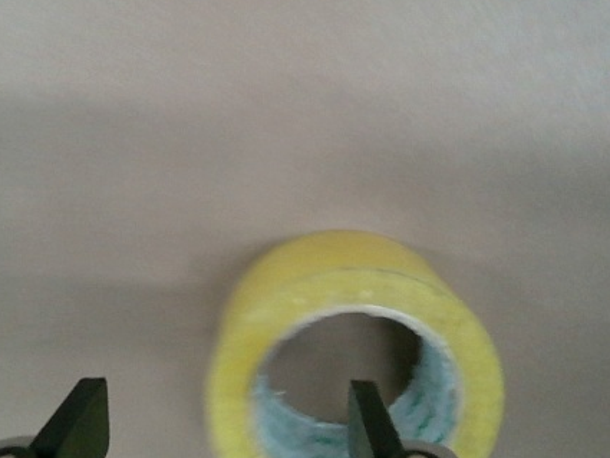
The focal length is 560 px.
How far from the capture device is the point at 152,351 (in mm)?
245

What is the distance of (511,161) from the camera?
232mm

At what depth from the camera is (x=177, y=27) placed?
21.1 centimetres

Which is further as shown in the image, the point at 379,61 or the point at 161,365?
the point at 161,365

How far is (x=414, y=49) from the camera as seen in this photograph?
21.8 centimetres

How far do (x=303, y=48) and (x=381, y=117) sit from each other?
0.135 feet

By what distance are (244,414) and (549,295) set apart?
14.0 cm

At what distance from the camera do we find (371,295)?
0.189 meters

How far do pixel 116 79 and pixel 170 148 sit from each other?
0.034m

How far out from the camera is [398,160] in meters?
0.229

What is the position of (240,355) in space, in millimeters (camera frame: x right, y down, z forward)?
(-22, 43, 191)

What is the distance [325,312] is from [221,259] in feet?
0.214

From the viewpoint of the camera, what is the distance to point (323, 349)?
24.6 centimetres

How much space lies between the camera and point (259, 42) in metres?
0.215

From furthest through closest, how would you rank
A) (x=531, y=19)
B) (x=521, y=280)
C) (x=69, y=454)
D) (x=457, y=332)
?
(x=521, y=280)
(x=531, y=19)
(x=457, y=332)
(x=69, y=454)

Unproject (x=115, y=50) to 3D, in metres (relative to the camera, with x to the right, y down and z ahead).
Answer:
(-0.075, -0.070, 0.212)

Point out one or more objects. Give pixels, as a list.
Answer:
- tape (353,378)

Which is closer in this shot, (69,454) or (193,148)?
(69,454)
